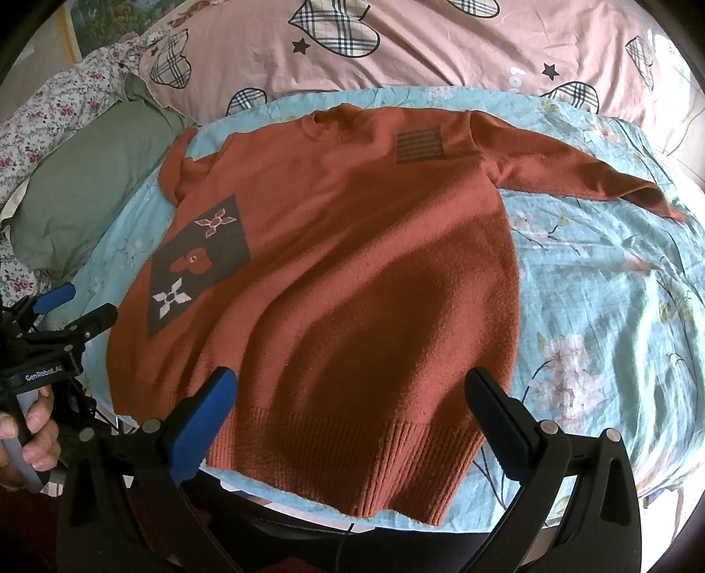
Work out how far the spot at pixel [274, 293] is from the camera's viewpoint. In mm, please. 236 millimeters.
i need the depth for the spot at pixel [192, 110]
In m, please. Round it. 0.57 meters.
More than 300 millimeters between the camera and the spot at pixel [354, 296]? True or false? False.
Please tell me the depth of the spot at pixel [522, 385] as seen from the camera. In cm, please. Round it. 15 centimeters.
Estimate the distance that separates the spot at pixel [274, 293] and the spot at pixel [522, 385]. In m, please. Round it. 0.21 meters.
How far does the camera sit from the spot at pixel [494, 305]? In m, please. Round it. 0.18 meters.
